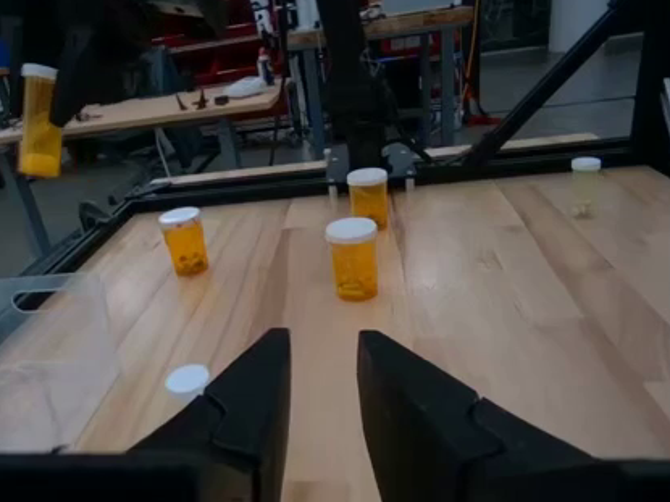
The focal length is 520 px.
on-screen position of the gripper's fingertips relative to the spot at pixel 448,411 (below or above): above
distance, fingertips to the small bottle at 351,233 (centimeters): 35.3
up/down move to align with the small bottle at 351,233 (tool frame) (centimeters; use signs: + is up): -7.1
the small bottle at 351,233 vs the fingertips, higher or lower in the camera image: higher
